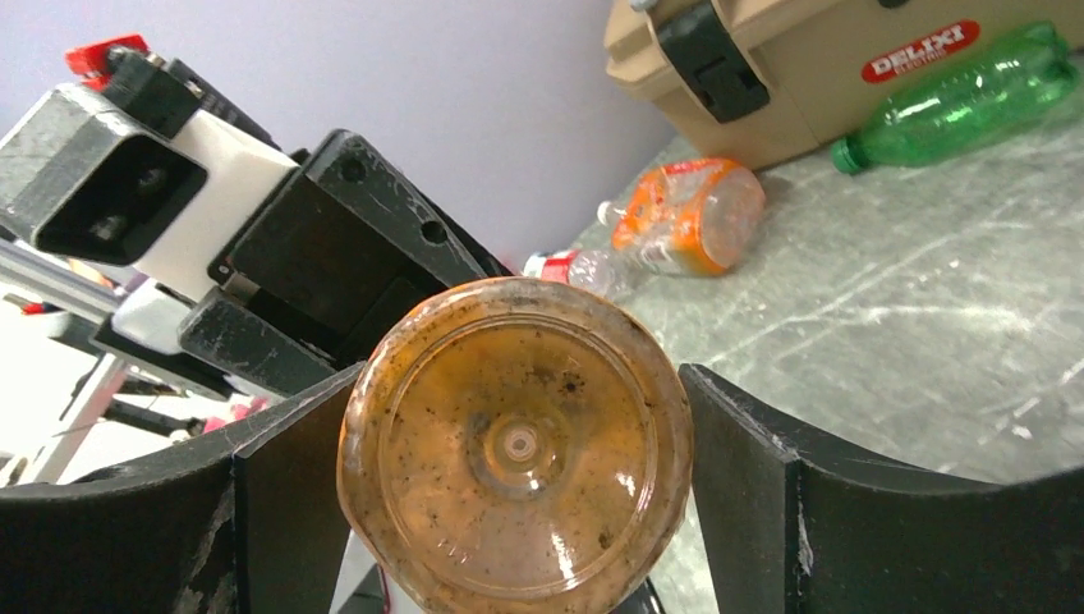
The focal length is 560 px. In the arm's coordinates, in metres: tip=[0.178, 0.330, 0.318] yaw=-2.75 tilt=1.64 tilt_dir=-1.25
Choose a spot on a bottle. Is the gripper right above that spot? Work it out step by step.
Bottle: pixel (983, 99)
Where the gripper would land: below the image
Offset right in the image ≈ 0.198 m
Offset up in the image ≈ 0.291 m
Image right, in the arm's axes = (cos(yaw), sin(yaw)) = (cos(-2.75), sin(-2.75)) = (-0.924, -0.382)
Image up, in the arm's axes = (-sin(yaw), cos(yaw)) = (0.382, -0.924)
Move = offset right * image right + offset up * image up = 0.198 * (-0.924, -0.382) + 0.291 * (0.382, -0.924) = (-0.072, -0.345) m
Goal = tip + move = (0.178, 0.330) + (-0.072, -0.345) = (0.106, -0.015) m
Length of the move = sqrt((-0.072)^2 + (-0.345)^2) = 0.352 m
Lined up (within 0.02 m)? 0.352 >= 0.02, so no
